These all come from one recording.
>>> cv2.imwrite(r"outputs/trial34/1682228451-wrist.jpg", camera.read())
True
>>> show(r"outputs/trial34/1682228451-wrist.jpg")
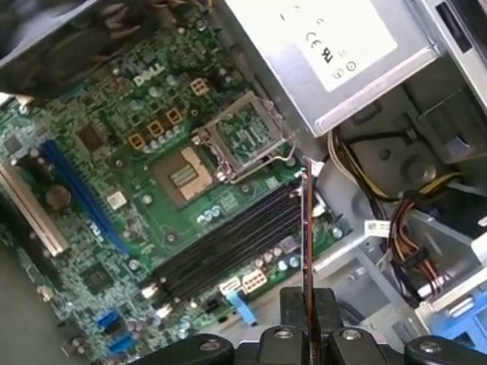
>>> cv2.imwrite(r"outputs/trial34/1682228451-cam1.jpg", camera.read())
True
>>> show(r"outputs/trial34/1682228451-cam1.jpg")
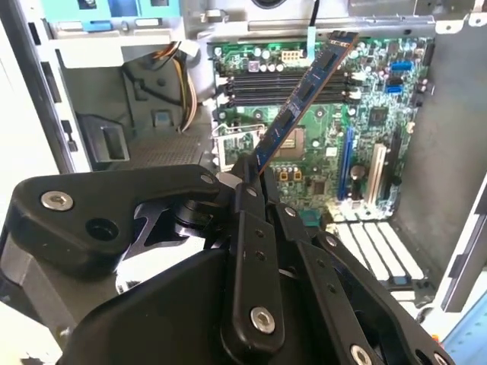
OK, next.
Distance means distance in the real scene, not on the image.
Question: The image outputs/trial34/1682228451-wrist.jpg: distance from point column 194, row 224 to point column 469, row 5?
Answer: My estimate is 259 millimeters.

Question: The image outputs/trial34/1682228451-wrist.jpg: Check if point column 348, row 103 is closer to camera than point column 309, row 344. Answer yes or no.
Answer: no

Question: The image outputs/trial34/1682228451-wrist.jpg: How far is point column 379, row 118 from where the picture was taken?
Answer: 380 millimeters or so.

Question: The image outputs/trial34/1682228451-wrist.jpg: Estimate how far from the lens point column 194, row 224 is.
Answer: It's 387 millimeters away.

